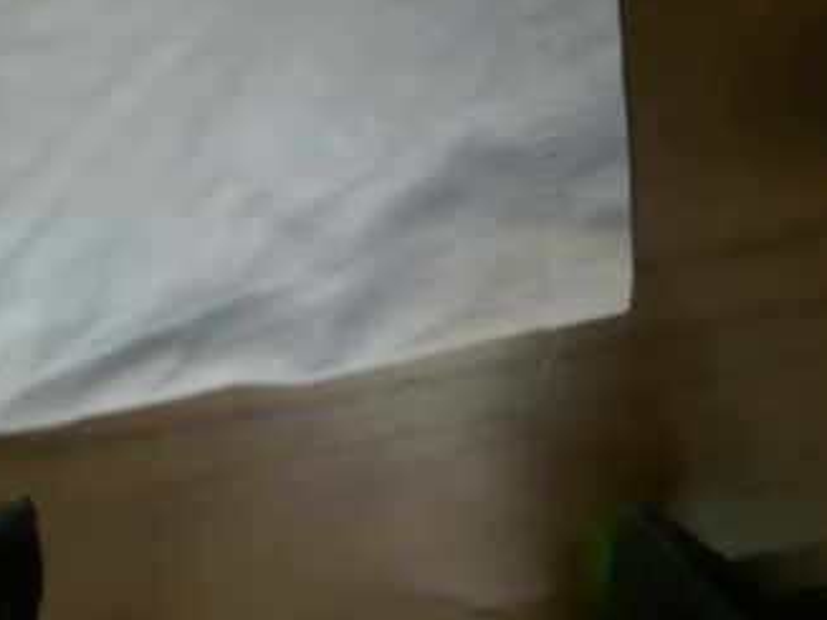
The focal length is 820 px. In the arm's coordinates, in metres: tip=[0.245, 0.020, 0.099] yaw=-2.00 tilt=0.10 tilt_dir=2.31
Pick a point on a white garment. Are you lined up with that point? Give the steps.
White garment: pixel (67, 115)
Where the gripper would land: (347, 173)
Offset right in the picture ≈ -0.065 m
Offset up in the picture ≈ 0.013 m
Picture right, in the arm's axes = (cos(yaw), sin(yaw)) = (cos(-2.00), sin(-2.00)) = (-0.416, -0.909)
Picture up, in the arm's axes = (-sin(yaw), cos(yaw)) = (0.909, -0.416)
Move = offset right × picture right + offset up × picture up = -0.065 × (-0.416, -0.909) + 0.013 × (0.909, -0.416) = (0.039, 0.054) m
New position = tip + move = (0.245, 0.020) + (0.039, 0.054) = (0.284, 0.074) m
Length of the move = √(0.039² + 0.054²) = 0.067 m
Lined up (within 0.02 m)? 0.067 ≥ 0.02, so no
